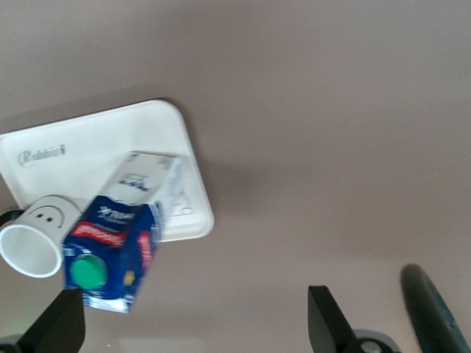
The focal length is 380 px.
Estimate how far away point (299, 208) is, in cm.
54.1
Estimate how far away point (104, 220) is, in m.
0.41
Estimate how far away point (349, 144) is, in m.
0.49
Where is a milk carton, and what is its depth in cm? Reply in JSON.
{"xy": [111, 245], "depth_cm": 37.4}
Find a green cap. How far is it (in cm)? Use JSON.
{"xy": [88, 273], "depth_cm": 36.5}
